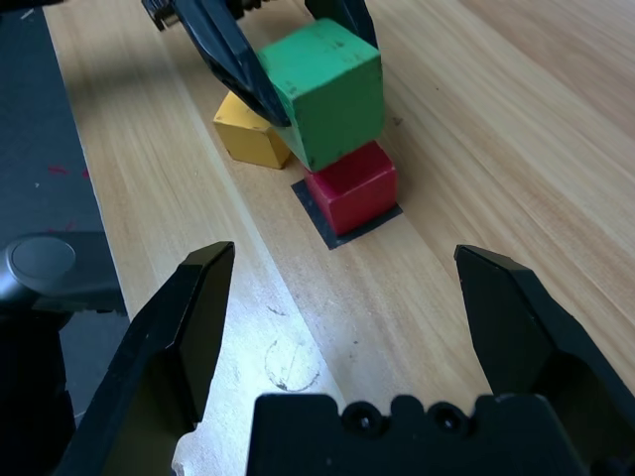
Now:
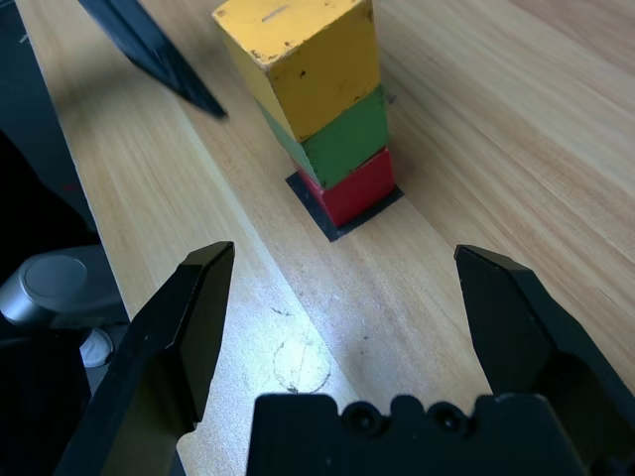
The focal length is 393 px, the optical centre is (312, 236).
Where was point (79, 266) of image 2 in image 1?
[68, 249]
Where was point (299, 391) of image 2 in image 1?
[288, 388]
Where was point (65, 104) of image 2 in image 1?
[79, 91]
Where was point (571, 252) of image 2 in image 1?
[552, 280]
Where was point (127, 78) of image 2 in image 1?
[145, 74]
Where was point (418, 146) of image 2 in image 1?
[419, 168]
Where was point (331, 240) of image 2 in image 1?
[331, 248]
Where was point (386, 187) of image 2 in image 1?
[387, 204]
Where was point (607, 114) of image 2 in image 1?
[592, 158]
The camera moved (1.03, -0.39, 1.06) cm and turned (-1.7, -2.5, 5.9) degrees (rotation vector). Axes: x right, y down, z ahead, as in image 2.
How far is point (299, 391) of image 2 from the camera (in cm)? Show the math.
Same point in image 1: (288, 388)
Lens distortion: small
Without the rotation = (288, 388) rotated by (1.7, 2.5, -5.9) degrees = (320, 375)
Shift in x = 320 - 299 = 21 px
Pixels from centre = 320 - 312 = 8 px
Depth = (focal length * move right - pixels from centre * move ahead) / shift = (393 * 1.03 - 8 * 1.06) / 21 = (404.79 - 8.48) / 21 = 396.31 / 21 = 18.9 cm
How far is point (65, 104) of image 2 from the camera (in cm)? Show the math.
Same point in image 1: (79, 91)
Lens distortion: small
Without the rotation = (79, 91) rotated by (1.7, 2.5, -5.9) degrees = (85, 105)
Shift in x = 85 - 65 = 20 px
Pixels from centre = 85 - 312 = -227 px
Depth = (focal length * move right - pixels from centre * move ahead) / shift = (393 * 1.03 - (-227) * 1.06) / 20 = (404.79 - (-240.62)) / 20 = 645.41 / 20 = 32.3 cm
